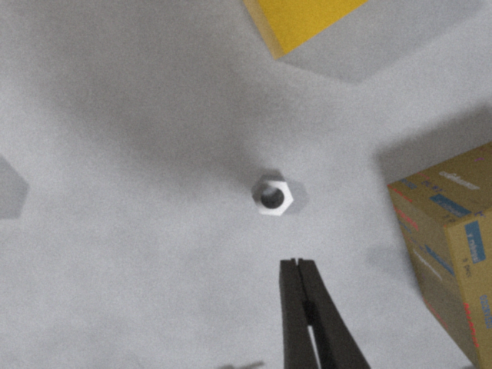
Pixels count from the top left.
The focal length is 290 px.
Query: Left of the end effector or right of it, where's pixel (348, 267)?
(a) left (b) right
Result: (b) right
Query: Left of the end effector or right of it, where's pixel (54, 81)?
(a) right (b) left
Result: (b) left
Query: Left of the end effector or right of it, where's pixel (89, 244)?
(a) left (b) right
Result: (a) left
Query: How much further along its pointing direction must the tool tip go to reach the level of the nut?
(a) 78 millimetres (b) 162 millimetres (c) 18 millimetres (d) 38 millimetres
Result: (d) 38 millimetres
Query: how far do I still have to push forward to be even with pixel (89, 244)
(a) 21 millimetres (b) 12 millimetres (c) 39 millimetres (d) 6 millimetres
Result: (c) 39 millimetres
Query: to point at the nut how must the gripper move in left right and up down
Result: Left by 4 millimetres, up by 6 millimetres.
